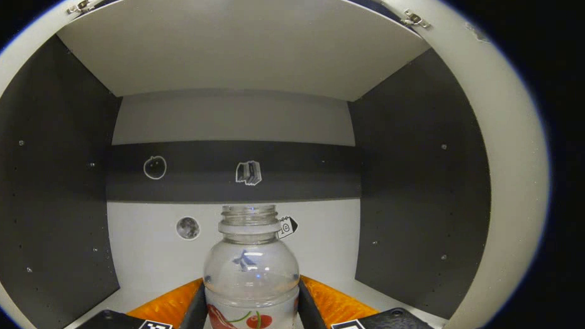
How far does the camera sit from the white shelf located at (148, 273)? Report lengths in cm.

21.9 centimeters

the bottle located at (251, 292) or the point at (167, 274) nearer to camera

The bottle located at (251, 292)

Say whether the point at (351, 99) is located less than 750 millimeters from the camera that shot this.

Yes

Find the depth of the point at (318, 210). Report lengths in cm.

33.4 centimeters

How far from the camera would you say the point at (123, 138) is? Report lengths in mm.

249 millimeters

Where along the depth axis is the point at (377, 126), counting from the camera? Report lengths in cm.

32.3 centimeters

